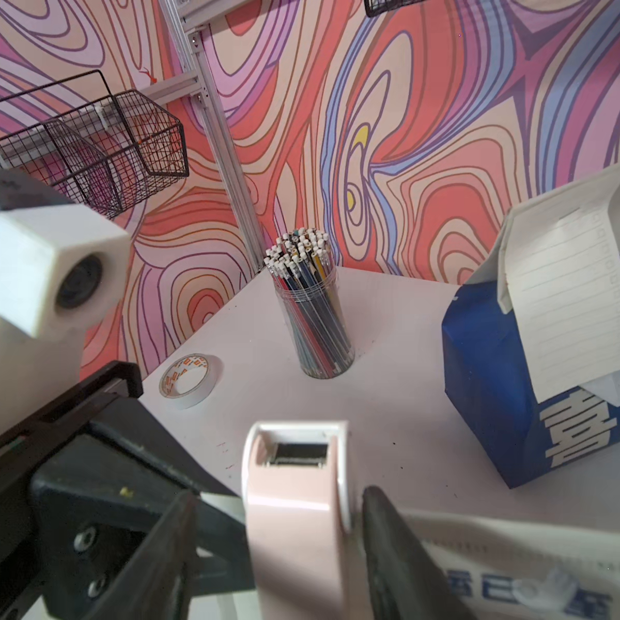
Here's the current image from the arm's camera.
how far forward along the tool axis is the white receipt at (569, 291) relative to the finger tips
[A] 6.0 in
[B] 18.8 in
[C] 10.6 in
A
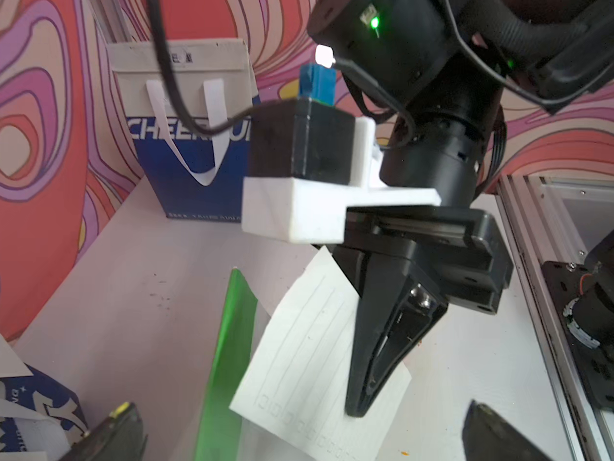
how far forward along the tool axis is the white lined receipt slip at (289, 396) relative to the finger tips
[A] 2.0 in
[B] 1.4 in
B
